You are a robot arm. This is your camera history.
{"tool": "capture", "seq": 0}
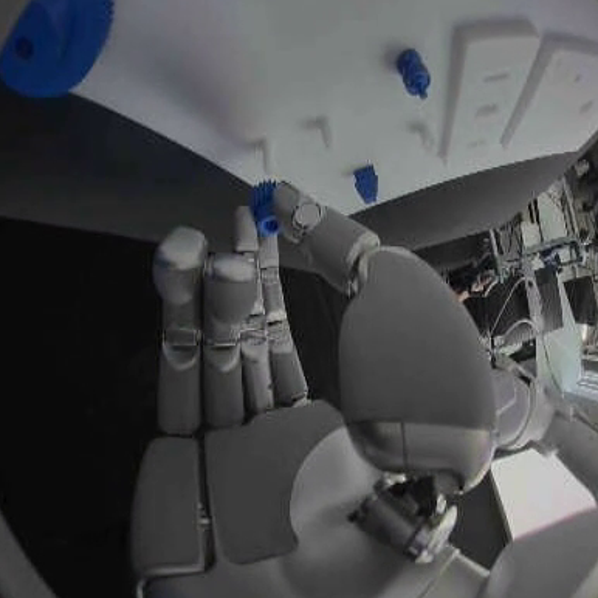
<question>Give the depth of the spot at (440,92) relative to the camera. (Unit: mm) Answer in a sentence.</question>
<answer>I'd estimate 83 millimetres.</answer>
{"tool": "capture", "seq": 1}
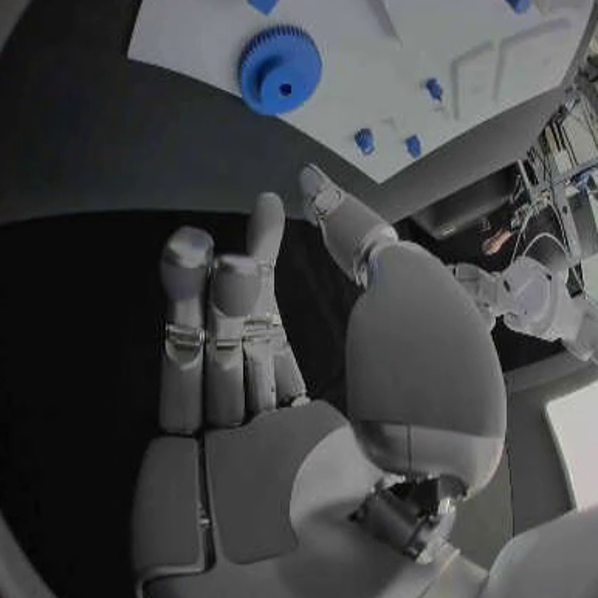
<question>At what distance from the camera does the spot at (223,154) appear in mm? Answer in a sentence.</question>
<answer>The depth is 189 millimetres.</answer>
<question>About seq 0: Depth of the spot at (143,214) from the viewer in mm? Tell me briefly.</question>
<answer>Close to 173 millimetres.</answer>
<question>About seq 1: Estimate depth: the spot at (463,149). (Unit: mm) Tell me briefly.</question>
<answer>295 millimetres.</answer>
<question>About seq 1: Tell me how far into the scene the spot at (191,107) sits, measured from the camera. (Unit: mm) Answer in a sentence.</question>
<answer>That's 125 millimetres.</answer>
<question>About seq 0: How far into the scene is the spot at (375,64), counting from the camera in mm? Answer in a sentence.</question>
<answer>The spot at (375,64) sits about 73 millimetres away.</answer>
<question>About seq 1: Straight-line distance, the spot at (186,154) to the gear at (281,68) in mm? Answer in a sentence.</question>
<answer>I'd say 122 millimetres.</answer>
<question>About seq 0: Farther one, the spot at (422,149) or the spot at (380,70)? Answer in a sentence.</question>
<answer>It would be the spot at (422,149).</answer>
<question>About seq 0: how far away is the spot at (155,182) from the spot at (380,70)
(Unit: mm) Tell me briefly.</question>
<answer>Approximately 171 millimetres.</answer>
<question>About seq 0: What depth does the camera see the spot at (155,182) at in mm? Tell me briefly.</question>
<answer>136 millimetres from the camera.</answer>
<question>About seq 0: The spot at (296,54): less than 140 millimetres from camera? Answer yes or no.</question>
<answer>yes</answer>
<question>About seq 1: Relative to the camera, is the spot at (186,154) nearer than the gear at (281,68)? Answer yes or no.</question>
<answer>no</answer>
